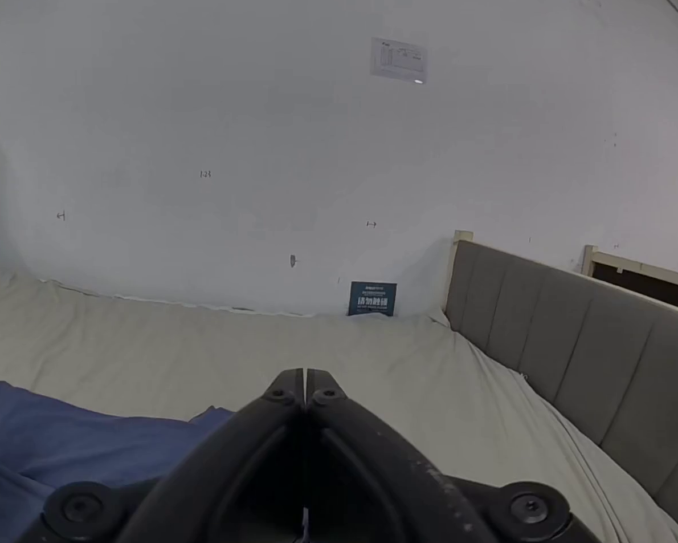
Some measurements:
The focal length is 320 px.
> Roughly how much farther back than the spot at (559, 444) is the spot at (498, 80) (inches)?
About 25.7in.
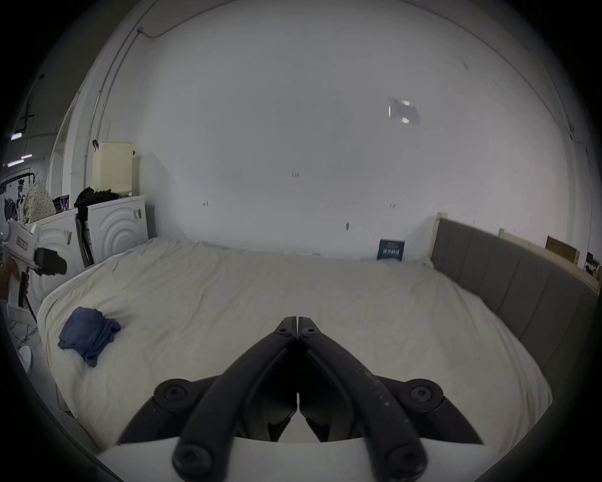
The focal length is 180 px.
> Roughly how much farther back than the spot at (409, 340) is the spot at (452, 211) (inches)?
About 21.6in.
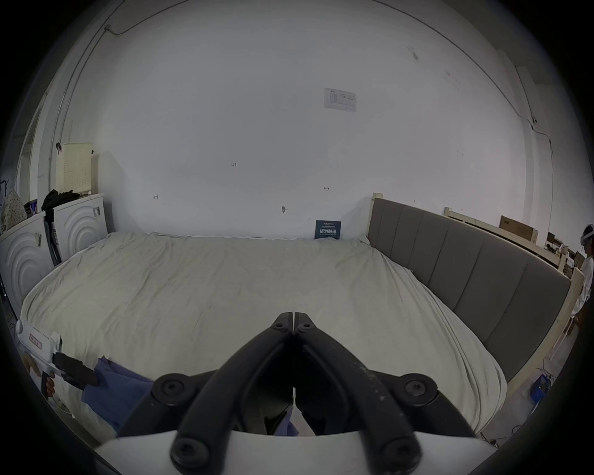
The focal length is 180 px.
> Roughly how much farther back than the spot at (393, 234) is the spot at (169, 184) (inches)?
About 7.3in.
